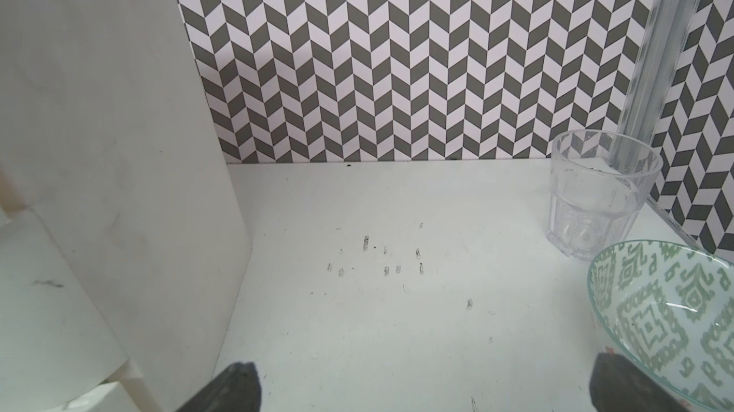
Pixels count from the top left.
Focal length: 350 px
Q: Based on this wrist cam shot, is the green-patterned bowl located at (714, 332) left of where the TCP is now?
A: no
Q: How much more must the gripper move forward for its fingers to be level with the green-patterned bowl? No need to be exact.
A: 10 cm
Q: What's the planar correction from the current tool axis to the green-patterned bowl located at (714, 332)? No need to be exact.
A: right by 20 cm and down by 10 cm
